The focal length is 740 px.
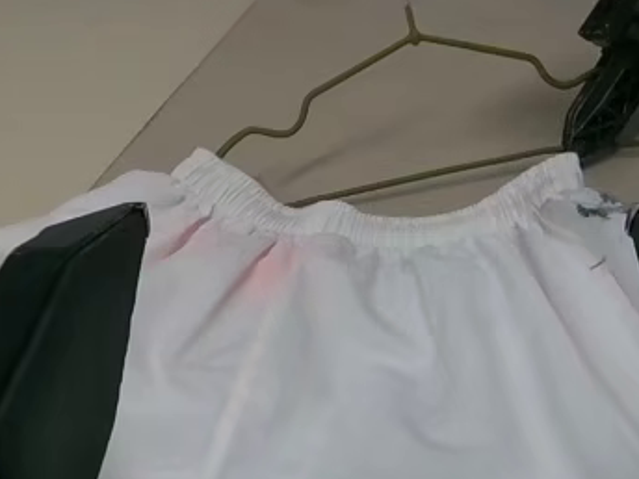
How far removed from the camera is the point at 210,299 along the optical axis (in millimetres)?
335

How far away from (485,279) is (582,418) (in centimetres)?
8.1

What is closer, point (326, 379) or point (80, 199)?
point (326, 379)

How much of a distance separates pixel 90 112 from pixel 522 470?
40.0 cm

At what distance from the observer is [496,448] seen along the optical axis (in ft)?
0.904

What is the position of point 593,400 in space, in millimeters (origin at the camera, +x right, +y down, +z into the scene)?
(105, 62, 283)

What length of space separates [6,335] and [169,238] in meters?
0.299

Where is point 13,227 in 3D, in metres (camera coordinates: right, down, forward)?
(-0.158, -0.007, 0.372)

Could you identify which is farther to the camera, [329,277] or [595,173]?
[595,173]

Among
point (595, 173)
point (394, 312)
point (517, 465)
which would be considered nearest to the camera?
point (517, 465)

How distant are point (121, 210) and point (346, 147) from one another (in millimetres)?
365

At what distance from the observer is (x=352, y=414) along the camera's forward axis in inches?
11.43

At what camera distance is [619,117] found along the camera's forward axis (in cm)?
41.5

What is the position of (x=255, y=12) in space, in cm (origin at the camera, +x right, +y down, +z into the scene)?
(-5.9, -21.0, 65.4)

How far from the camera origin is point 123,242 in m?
0.095

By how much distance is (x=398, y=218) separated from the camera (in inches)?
14.66

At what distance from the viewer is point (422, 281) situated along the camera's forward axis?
343 millimetres

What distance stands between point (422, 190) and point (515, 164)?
6.0 centimetres

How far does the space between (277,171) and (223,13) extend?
27.9 cm

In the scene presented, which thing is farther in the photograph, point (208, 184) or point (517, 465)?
point (208, 184)

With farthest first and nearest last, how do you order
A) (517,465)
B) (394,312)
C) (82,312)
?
1. (394,312)
2. (517,465)
3. (82,312)

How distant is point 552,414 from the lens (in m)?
0.283

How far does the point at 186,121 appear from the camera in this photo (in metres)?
0.502
